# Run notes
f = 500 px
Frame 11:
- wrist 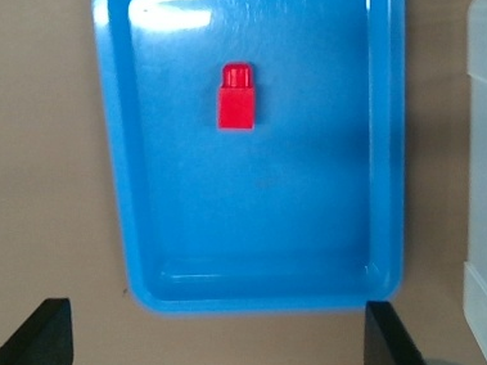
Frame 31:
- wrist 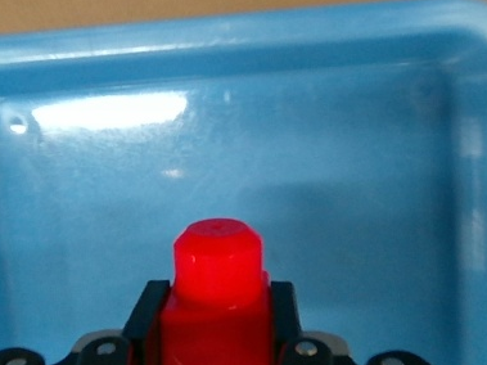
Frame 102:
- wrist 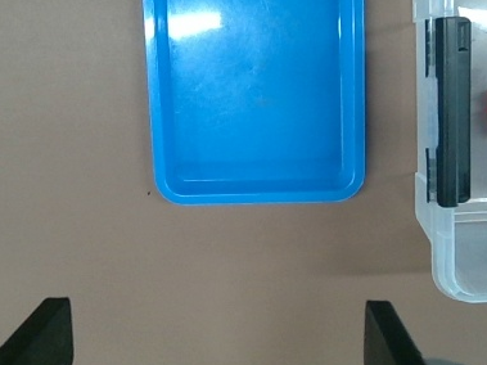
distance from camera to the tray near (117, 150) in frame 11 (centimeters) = 46.3
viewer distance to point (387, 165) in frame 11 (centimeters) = 45.9
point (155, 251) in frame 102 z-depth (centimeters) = 69.3
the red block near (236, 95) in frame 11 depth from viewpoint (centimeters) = 43.6
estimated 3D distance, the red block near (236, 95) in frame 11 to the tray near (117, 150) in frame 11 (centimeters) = 12.4
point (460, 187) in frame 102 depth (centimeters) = 47.6
